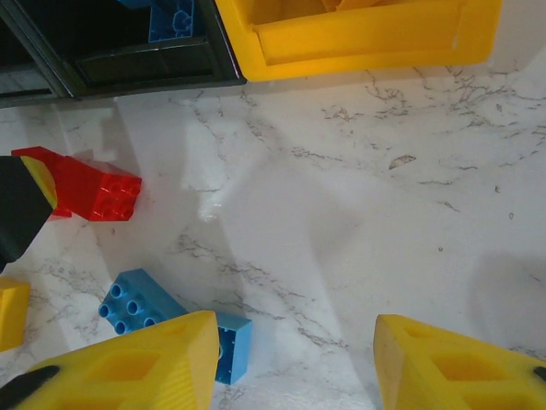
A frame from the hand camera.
If you had to point to where the yellow container located at (436, 18) isn't, would you point left or right of centre? Left
If this photo were cut into a left photo and a right photo, which one, right or left, would the yellow container located at (436, 18) mostly fit into? Right
